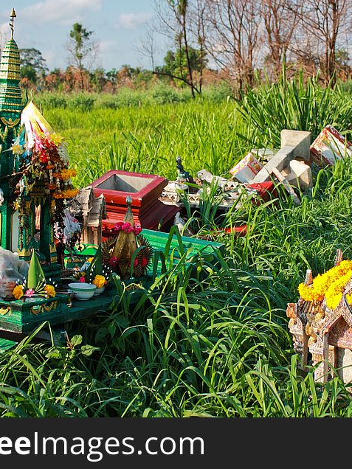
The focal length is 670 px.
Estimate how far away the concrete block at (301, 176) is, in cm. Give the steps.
Opposite edges: (295, 159), (305, 190)
Real size ≈ 30.6 cm
Size in pixels = √((305 − 295)² + (190 − 159)²) = 33 px
Distance from the camera = focal length × real size / size in pixels = 670 × 30.6 / 33 = 621.3 cm
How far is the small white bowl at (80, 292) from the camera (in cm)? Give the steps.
Opposite edges: (68, 290), (96, 290)
Real size ≈ 14.2 cm
Size in pixels = 96 − 68 = 28 px
Distance from the camera = focal length × real size / size in pixels = 670 × 14.2 / 28 = 339.8 cm
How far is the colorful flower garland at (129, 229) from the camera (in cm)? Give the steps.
Opposite edges: (114, 225), (142, 230)
Real size ≈ 16.3 cm
Size in pixels = √((142 − 114)² + (230 − 225)²) = 28 px
Distance from the camera = focal length × real size / size in pixels = 670 × 16.3 / 28 = 390.0 cm
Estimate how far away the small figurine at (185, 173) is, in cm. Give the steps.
Opposite edges: (177, 156), (193, 183)
Real size ≈ 27.2 cm
Size in pixels = √((193 − 177)² + (183 − 156)²) = 31 px
Distance from the camera = focal length × real size / size in pixels = 670 × 27.2 / 31 = 587.9 cm
